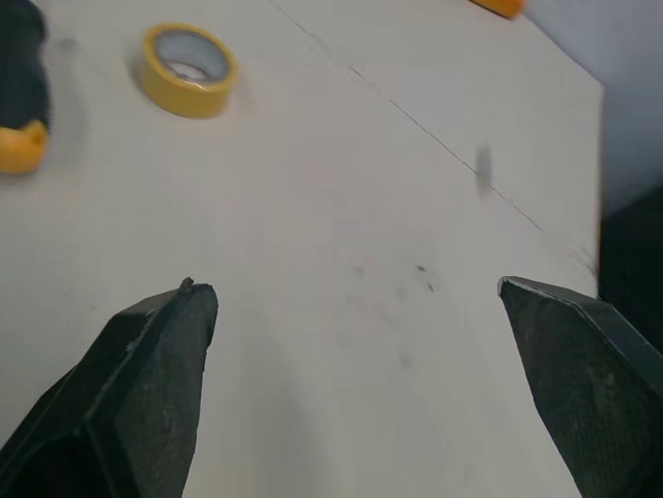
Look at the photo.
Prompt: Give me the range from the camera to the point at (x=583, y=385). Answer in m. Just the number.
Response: 0.068

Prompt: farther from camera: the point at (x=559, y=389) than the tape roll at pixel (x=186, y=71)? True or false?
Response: False

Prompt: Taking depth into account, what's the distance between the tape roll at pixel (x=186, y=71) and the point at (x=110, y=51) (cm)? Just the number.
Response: 4.1

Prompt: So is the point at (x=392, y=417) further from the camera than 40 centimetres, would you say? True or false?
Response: False

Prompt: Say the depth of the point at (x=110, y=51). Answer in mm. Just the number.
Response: 205

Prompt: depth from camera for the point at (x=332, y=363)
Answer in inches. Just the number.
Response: 7.1

